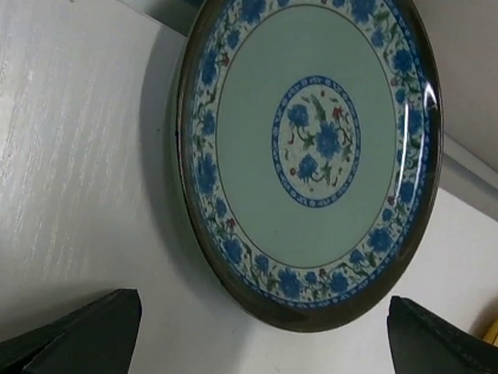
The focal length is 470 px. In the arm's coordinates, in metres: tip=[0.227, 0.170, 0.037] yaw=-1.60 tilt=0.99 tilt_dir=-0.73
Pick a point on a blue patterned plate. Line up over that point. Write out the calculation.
Blue patterned plate: pixel (308, 108)
Spot straight below the gripper: (234, 297)
Gap right in the image ≈ 0.048 m
Gap up in the image ≈ 0.066 m
Image right, in the arm's axes = (cos(yaw), sin(yaw)) = (cos(-1.60), sin(-1.60)) = (-0.029, -1.000)
Image up, in the arm's axes = (-sin(yaw), cos(yaw)) = (1.000, -0.029)
Move = gap right * image right + gap up * image up = 0.048 * (-0.029, -1.000) + 0.066 * (1.000, -0.029) = (0.065, -0.050) m
New position = tip + move = (0.227, 0.170) + (0.065, -0.050) = (0.292, 0.120) m
Distance to move = sqrt(0.065^2 + (-0.050)^2) = 0.082 m
Lined up before the move (within 0.02 m)? 0.082 >= 0.02, so no
